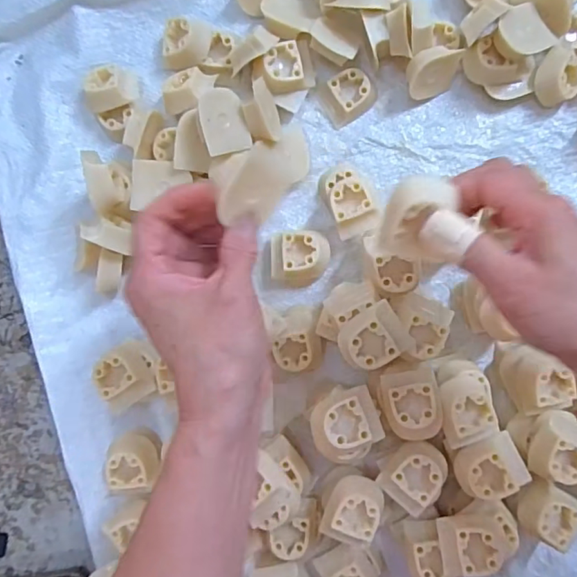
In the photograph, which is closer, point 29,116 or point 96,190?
point 96,190

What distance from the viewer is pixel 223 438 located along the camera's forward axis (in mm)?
251

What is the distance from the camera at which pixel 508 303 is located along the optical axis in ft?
0.77

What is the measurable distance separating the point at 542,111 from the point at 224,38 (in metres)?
0.27

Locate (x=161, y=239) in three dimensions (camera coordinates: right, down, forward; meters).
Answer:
(-0.067, -0.026, 0.269)

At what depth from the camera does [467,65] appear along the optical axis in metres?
0.39

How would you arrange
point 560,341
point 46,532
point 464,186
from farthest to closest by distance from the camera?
point 46,532 > point 464,186 > point 560,341

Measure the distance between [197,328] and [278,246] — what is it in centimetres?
16.7

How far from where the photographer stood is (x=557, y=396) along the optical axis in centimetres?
37.0

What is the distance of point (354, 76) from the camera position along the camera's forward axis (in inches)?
15.65

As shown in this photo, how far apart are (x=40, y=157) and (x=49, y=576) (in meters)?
0.34

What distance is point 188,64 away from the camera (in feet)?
1.32

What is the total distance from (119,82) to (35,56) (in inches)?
3.43

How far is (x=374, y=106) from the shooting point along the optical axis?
1.348 feet

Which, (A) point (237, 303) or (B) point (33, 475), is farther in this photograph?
(B) point (33, 475)

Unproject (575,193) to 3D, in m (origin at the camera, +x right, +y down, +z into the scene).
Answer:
(0.235, -0.078, 0.406)

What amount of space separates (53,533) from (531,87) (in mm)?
535

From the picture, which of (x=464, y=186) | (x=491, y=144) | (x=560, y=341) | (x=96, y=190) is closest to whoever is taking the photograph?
(x=560, y=341)

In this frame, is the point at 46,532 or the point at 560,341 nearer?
the point at 560,341

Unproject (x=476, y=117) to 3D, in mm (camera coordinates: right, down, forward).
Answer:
(155, -142, 407)

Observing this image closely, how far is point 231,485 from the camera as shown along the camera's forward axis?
0.26 m

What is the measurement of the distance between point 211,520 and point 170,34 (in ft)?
1.16

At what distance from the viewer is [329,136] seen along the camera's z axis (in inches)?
16.28
